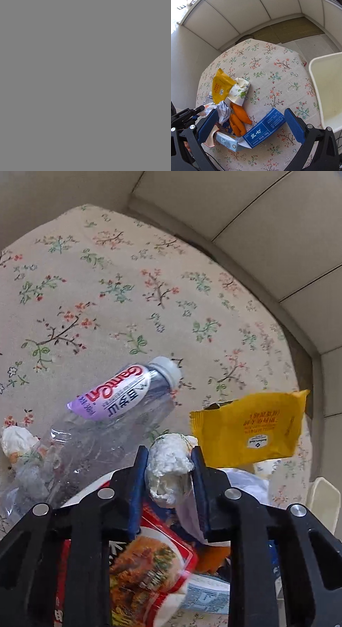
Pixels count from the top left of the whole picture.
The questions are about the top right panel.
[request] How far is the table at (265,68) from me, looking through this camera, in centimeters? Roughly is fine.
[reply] 27
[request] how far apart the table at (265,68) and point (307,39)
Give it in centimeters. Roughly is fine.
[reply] 56
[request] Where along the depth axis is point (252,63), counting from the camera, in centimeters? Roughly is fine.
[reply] 31
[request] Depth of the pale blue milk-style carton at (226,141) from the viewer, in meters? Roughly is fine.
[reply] 0.18
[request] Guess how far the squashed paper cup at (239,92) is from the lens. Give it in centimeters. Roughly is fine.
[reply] 25
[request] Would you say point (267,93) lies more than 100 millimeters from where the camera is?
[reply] yes
